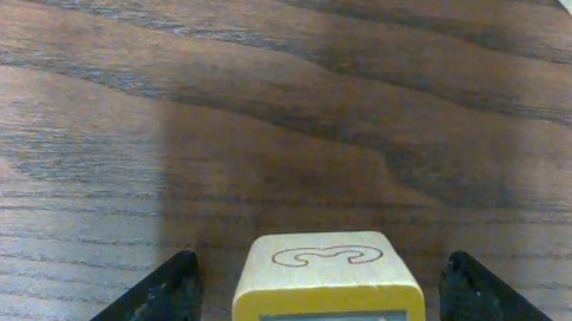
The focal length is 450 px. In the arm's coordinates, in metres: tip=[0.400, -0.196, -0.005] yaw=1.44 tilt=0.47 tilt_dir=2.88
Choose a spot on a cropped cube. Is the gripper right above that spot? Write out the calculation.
Cropped cube: pixel (328, 296)
Where the gripper would land: (313, 278)
Offset right in the picture ≈ 0.001 m
Offset up in the picture ≈ 0.007 m (measured in the arm's xy plane; from this camera angle, the point appears below the landing spot)
Picture right, in the arm's axes = (cos(yaw), sin(yaw)) = (cos(1.44), sin(1.44)) = (0.130, 0.991)
Picture up, in the arm's axes = (-sin(yaw), cos(yaw)) = (-0.991, 0.130)
Move = offset right × picture right + offset up × picture up = 0.001 × (0.130, 0.991) + 0.007 × (-0.991, 0.130) = (-0.007, 0.002) m
Target = tip + move = (0.400, -0.196) + (-0.007, 0.002) = (0.393, -0.194) m
Length of the move = √((-0.007)² + 0.002²) = 0.007 m
Lined up (within 0.02 m)? 0.007 < 0.02, so yes
